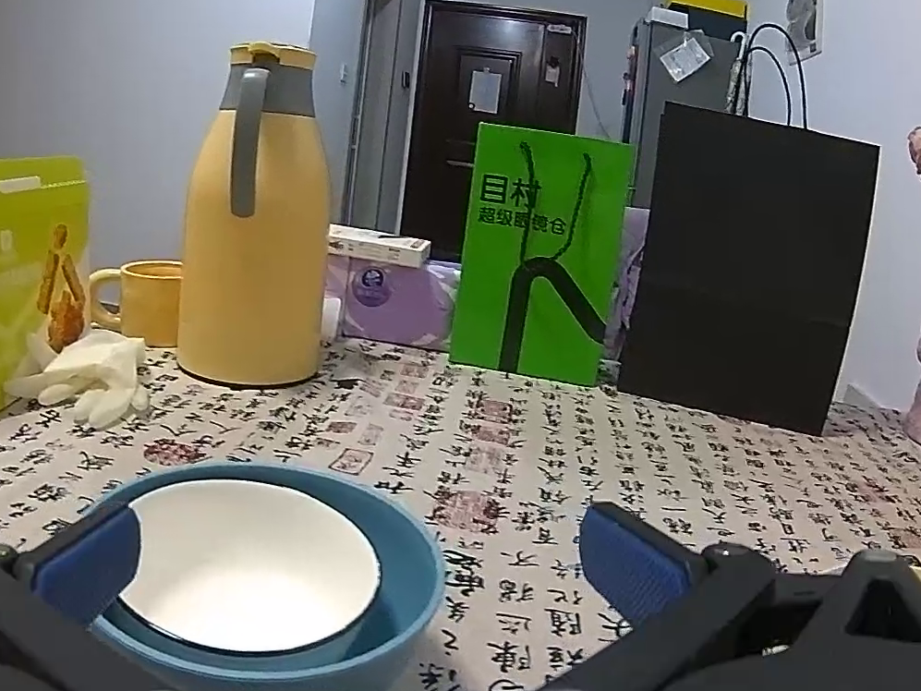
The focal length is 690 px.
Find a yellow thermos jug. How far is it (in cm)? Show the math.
Position in the image: (254, 255)
Opposite edges: (247, 386), (267, 43)
Size in pixels = √((267 − 247)² + (386 − 43)²) = 344 px
True size ≈ 32.6 cm
Depth = focal length × true size / size in pixels = 690 × 32.6 / 344 = 65.4 cm
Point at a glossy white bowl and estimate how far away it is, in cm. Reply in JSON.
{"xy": [244, 568], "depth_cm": 32.1}
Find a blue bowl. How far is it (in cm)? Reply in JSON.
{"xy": [413, 572], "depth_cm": 28.9}
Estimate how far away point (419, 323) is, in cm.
84.6
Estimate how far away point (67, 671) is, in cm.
6.7
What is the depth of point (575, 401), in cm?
72.5
